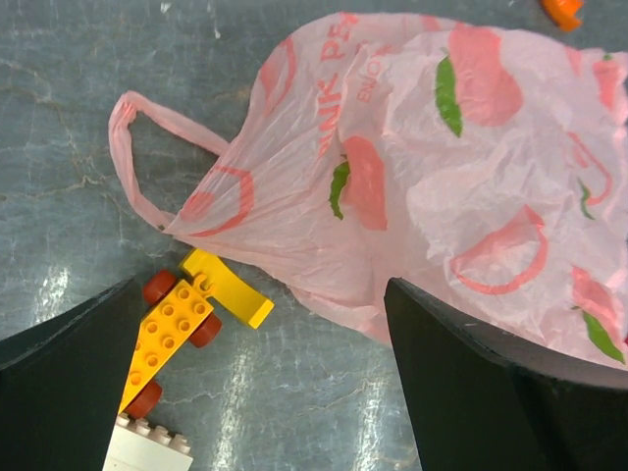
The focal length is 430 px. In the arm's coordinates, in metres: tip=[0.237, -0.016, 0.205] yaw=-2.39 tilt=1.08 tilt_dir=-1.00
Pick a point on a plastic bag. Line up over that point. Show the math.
Plastic bag: pixel (425, 162)
Going straight down, the gripper lands at: (188, 300)
Error right in the image: about 0.106 m
Error up in the image: about 0.073 m
Image right, in the arm's axes = (cos(yaw), sin(yaw)) = (cos(-2.39), sin(-2.39)) = (-0.731, -0.683)
Image up, in the arm's axes = (-sin(yaw), cos(yaw)) = (0.683, -0.731)
Move = error right * image right + error up * image up = 0.106 * (-0.731, -0.683) + 0.073 * (0.683, -0.731) = (-0.028, -0.126) m
Target = tip + move = (0.237, -0.016) + (-0.028, -0.126) = (0.209, -0.142) m
Length of the move = sqrt((-0.028)^2 + (-0.126)^2) = 0.129 m
Already lined up (within 0.02 m)? 0.129 >= 0.02, so no
